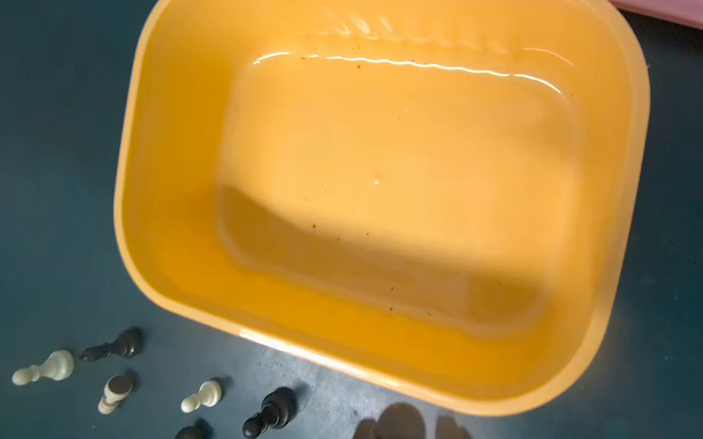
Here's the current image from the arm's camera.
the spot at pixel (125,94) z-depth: 32.6 cm
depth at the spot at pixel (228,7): 22.3 cm
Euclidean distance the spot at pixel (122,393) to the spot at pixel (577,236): 32.5 cm
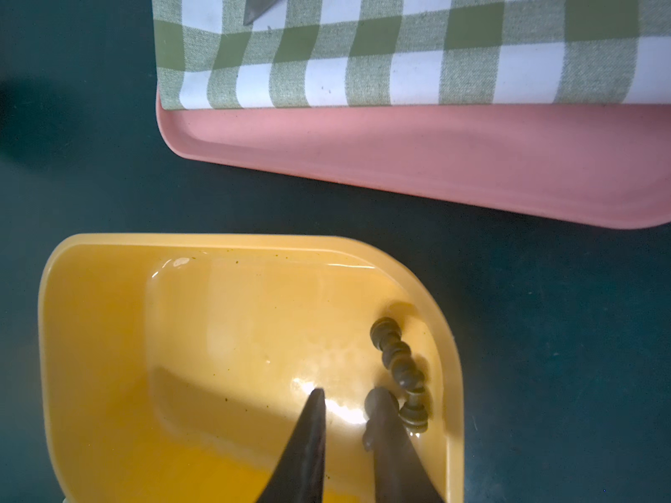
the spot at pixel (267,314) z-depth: 19.8 cm
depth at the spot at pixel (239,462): 19.9 cm
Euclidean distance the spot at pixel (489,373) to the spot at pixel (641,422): 6.4 cm
